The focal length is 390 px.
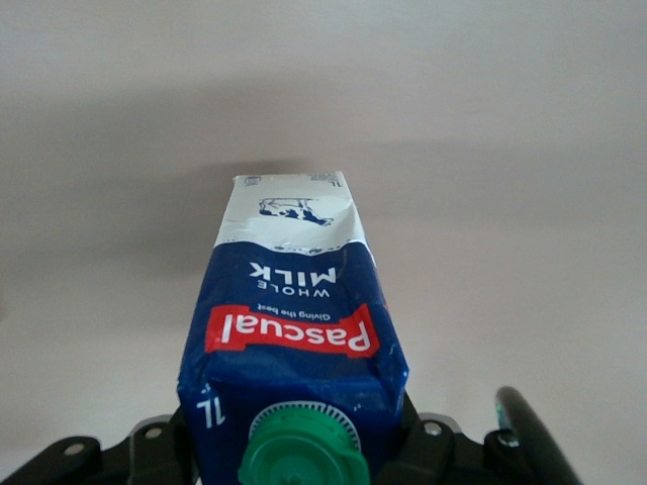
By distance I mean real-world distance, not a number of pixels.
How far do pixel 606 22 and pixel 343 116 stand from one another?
0.237m

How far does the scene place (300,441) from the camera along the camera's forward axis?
9.8cm

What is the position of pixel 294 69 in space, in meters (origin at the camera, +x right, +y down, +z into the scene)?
(-0.027, -0.154, 0.342)

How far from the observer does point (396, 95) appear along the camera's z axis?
355 millimetres

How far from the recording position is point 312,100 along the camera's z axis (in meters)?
0.355

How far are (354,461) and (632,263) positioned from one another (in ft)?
1.617

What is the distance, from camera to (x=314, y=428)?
0.100 metres

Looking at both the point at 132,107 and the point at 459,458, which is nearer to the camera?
the point at 459,458

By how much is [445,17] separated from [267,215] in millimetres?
254

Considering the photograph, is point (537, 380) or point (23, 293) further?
point (537, 380)

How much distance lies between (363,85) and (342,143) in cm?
5.6

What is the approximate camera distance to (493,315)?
47.8cm

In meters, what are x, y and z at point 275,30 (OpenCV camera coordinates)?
(-0.042, -0.180, 0.328)

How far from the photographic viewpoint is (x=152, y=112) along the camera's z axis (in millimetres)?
355

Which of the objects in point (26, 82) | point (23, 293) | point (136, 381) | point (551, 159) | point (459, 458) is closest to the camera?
point (459, 458)

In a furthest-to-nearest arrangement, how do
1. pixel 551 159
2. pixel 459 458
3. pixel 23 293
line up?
pixel 23 293 → pixel 551 159 → pixel 459 458

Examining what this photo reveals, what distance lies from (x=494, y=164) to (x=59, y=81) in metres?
0.410

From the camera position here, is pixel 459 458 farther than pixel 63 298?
No

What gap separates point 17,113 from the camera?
35.1 centimetres

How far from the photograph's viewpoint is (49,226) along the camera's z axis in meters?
0.404

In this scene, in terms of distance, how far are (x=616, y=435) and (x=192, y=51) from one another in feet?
2.541

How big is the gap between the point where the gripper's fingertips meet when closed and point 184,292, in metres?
0.321

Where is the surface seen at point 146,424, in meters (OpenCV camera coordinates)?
(-0.052, 0.053, 0.113)

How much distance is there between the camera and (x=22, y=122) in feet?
1.165

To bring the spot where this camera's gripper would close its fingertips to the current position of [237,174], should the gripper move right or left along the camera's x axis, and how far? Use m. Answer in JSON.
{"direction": "left", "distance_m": 0.076}

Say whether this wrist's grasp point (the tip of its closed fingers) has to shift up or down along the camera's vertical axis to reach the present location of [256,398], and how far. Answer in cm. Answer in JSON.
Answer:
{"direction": "up", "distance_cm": 1.8}

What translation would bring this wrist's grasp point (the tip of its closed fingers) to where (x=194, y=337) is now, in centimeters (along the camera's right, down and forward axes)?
(-2.9, -3.1, -4.5)
